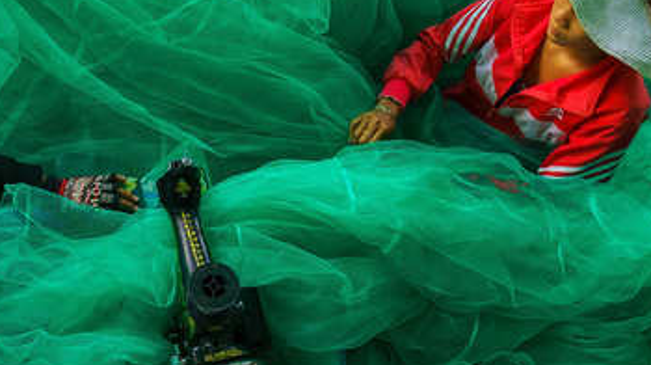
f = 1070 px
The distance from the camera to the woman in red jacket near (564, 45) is 1.9 m.
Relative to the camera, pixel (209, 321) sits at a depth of 1.7 m.
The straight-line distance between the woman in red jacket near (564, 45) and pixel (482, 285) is 0.5 m.
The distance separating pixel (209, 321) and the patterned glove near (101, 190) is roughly 0.3 m.
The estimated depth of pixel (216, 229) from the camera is 1.8 m.
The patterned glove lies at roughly 1.9 m from the camera.
